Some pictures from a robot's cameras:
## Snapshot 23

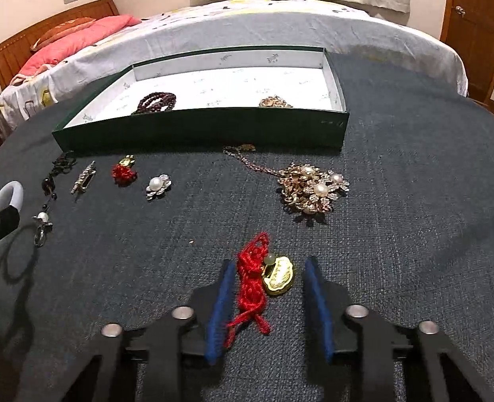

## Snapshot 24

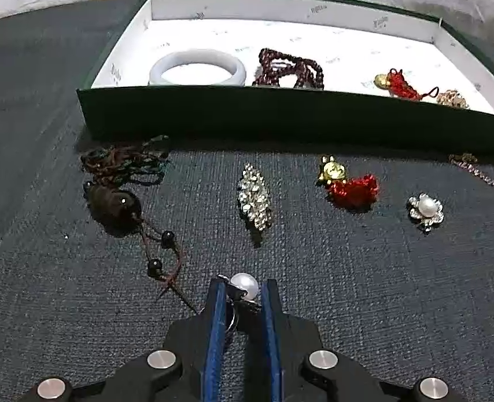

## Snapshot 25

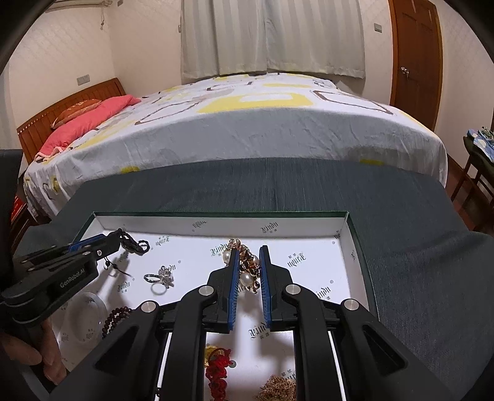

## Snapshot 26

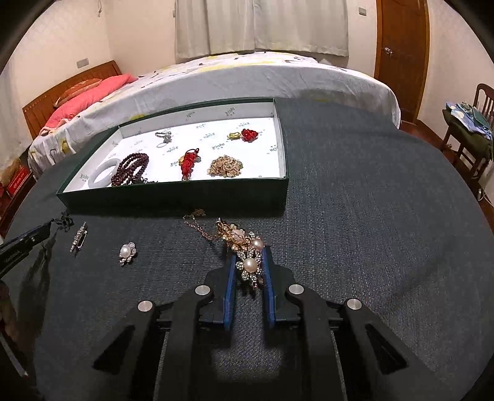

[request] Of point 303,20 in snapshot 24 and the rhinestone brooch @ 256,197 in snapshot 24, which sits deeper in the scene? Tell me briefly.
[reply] Point 303,20 in snapshot 24 sits farther back.
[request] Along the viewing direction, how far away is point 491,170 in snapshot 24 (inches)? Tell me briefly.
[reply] 8.1 inches or so.
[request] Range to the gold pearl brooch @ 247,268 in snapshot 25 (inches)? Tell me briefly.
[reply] Roughly 4.9 inches from the viewpoint.
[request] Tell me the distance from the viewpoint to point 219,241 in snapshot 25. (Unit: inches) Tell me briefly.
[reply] About 7.7 inches from the camera.
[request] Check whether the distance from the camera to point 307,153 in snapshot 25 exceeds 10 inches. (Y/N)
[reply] Y.
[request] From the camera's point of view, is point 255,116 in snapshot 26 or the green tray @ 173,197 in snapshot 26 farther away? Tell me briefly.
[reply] The more distant is point 255,116 in snapshot 26.
